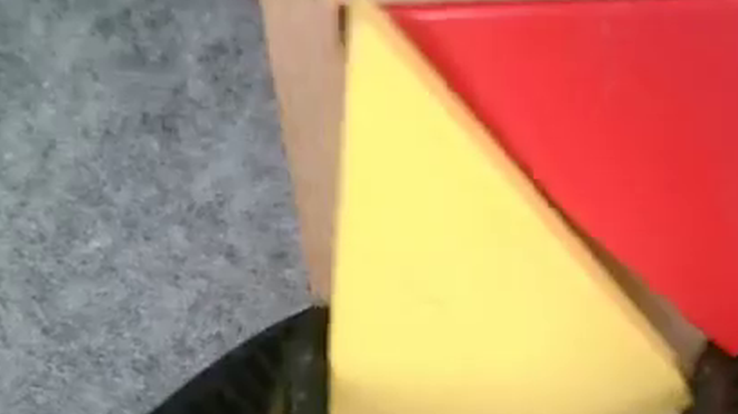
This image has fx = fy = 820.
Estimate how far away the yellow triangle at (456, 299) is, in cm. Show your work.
Real size ≈ 4.3 cm
Edges: (332, 293), (641, 310)
Apparent size = √((641 − 332)² + (310 − 293)²) = 309 px
Distance from the camera = focal length × real size / apparent size = 820 × 4.3 / 309 = 11.4 cm
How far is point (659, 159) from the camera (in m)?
0.10
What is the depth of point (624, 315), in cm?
11.2
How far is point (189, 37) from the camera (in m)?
0.12
